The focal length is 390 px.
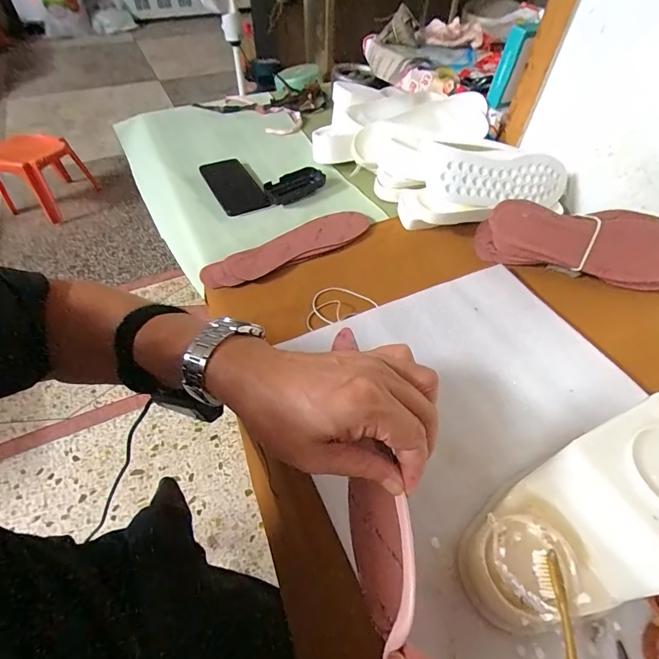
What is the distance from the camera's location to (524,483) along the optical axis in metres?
0.333

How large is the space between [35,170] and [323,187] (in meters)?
1.599

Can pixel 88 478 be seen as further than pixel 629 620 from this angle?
Yes

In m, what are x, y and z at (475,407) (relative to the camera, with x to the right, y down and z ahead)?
(0.161, 0.086, 0.427)

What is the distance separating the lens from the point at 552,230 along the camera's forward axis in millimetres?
521

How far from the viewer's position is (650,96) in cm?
52.8

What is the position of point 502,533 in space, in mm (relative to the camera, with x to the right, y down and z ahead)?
(136, 159, 303)

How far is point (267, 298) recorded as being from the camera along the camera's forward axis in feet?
1.721

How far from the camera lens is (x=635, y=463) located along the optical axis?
10.71 inches

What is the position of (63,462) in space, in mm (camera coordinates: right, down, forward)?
(-740, 371, 1078)

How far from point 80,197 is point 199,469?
159.5 cm

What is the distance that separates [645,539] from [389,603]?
170 mm

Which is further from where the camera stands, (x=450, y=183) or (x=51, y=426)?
(x=51, y=426)

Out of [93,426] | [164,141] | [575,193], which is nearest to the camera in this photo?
[575,193]

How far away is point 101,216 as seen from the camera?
1775 millimetres

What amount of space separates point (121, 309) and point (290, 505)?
255 mm

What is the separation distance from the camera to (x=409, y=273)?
58.4 centimetres

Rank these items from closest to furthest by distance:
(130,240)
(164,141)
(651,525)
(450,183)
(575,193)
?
(651,525) → (450,183) → (575,193) → (164,141) → (130,240)

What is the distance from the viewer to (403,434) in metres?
0.233

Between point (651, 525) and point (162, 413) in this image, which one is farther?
point (162, 413)

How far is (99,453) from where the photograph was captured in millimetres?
1096

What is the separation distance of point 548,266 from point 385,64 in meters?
0.658

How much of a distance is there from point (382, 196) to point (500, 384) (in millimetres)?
399
